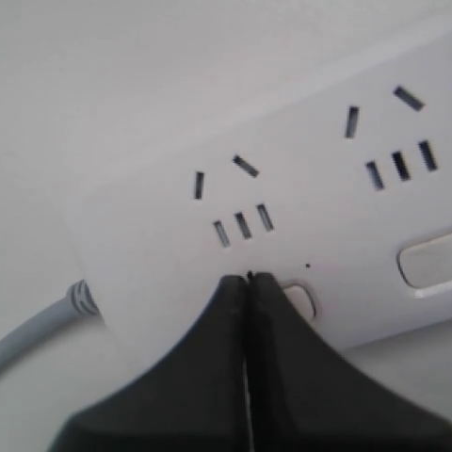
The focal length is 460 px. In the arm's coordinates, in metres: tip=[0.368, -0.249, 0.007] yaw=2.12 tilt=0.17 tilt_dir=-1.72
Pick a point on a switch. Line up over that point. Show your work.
Switch: pixel (302, 299)
Going straight down, the gripper lands at: (265, 271)
Offset right in the image: about 0.013 m
Offset up in the image: about 0.007 m (measured in the arm's xy plane; from this camera angle, the point appears below the landing spot)
Image right, in the arm's axes = (cos(yaw), sin(yaw)) = (cos(2.12), sin(2.12)) = (-0.522, 0.853)
Image up, in the arm's axes = (-sin(yaw), cos(yaw)) = (-0.853, -0.522)
Move = offset right * image right + offset up * image up = 0.013 * (-0.522, 0.853) + 0.007 * (-0.853, -0.522) = (-0.013, 0.007) m
New position = tip + move = (0.368, -0.249) + (-0.013, 0.007) = (0.355, -0.242) m
Distance to move = sqrt((-0.013)^2 + 0.007^2) = 0.015 m
Lined up to begin with (within 0.02 m)? 0.015 < 0.02, so yes
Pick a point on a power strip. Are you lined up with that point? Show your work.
Power strip: pixel (342, 202)
Going straight down, the gripper lands at: (265, 271)
Offset right in the image: about 0.022 m
Offset up in the image: about 0.031 m
Image right, in the arm's axes = (cos(yaw), sin(yaw)) = (cos(2.12), sin(2.12)) = (-0.522, 0.853)
Image up, in the arm's axes = (-sin(yaw), cos(yaw)) = (-0.853, -0.522)
Move = offset right * image right + offset up * image up = 0.022 * (-0.522, 0.853) + 0.031 * (-0.853, -0.522) = (-0.038, 0.003) m
New position = tip + move = (0.368, -0.249) + (-0.038, 0.003) = (0.330, -0.246) m
Distance to move = sqrt((-0.038)^2 + 0.003^2) = 0.038 m
Lined up (within 0.02 m)? 0.038 >= 0.02, so no
